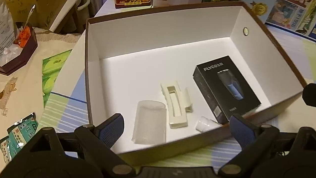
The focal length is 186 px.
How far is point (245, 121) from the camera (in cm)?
11.8
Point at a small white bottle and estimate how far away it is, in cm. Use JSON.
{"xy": [205, 124], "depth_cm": 31.4}
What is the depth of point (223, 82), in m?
0.34
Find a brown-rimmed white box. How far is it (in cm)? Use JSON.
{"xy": [89, 72], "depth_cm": 25.7}
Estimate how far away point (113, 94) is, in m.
0.35
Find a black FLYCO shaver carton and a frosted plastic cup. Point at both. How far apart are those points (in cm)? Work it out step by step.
Black FLYCO shaver carton: at (225, 88), depth ≈ 33.2 cm
Frosted plastic cup: at (148, 124), depth ≈ 31.9 cm
Offset across the image ≈ 15.3 cm
Depth offset = 33.2 - 31.9 = 1.3 cm
Total distance = √(offset across the image² + depth offset²) = √(15.3² + 1.3²) = 15.4 cm
